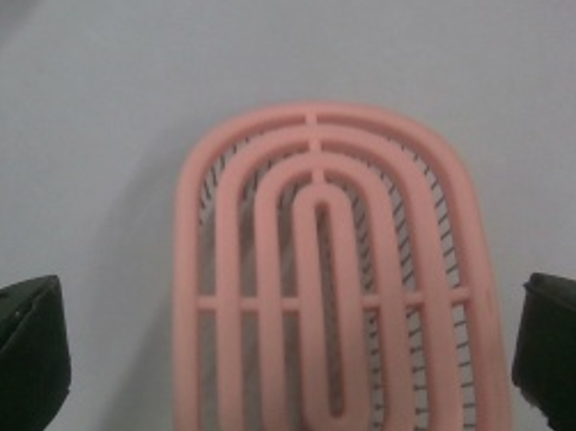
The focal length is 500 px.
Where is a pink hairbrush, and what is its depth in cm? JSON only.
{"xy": [340, 384], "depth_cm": 11.3}
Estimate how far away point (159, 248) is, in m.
0.153
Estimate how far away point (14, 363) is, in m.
0.074
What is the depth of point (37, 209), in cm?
15.3
